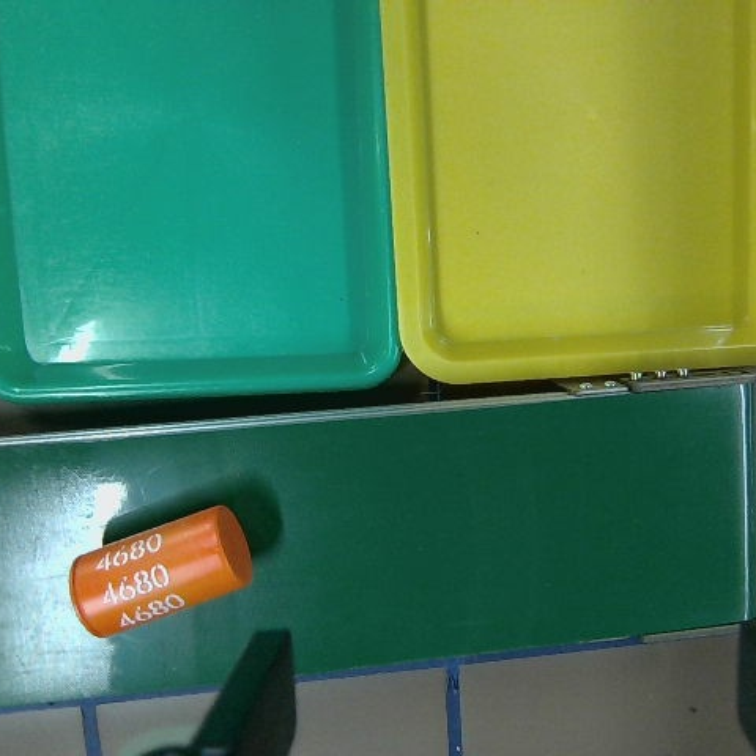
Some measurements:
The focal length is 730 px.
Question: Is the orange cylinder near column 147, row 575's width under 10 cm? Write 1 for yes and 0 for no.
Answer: 1

